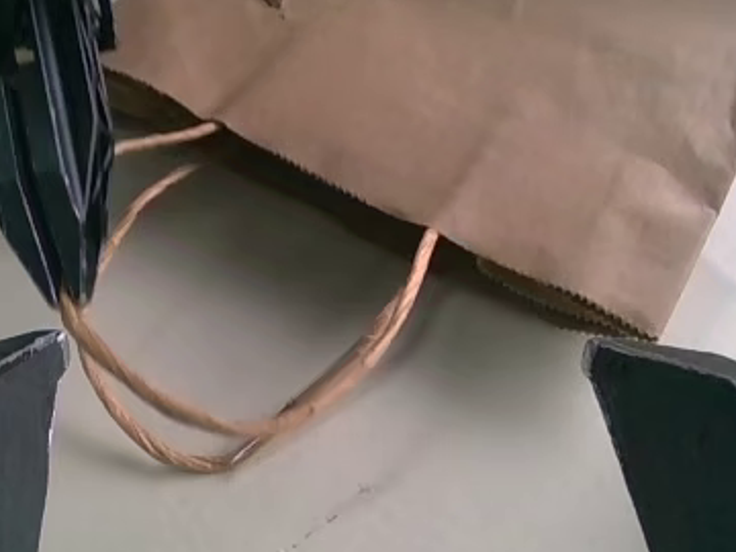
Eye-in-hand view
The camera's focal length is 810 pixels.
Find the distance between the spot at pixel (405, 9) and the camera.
Its depth is about 27.2 centimeters.
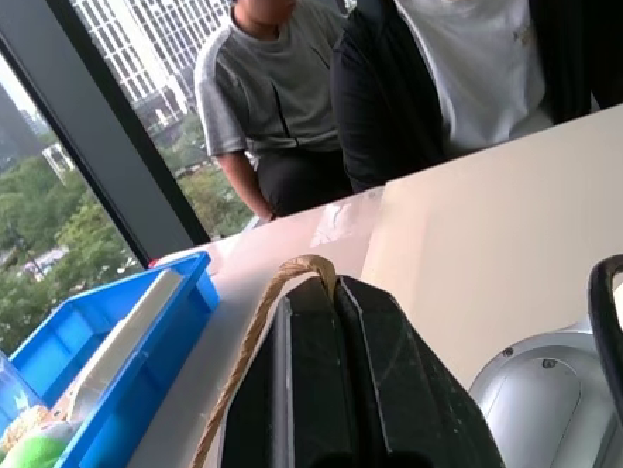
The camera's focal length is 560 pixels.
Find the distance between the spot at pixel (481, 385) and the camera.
Its depth is about 19.0 centimeters.
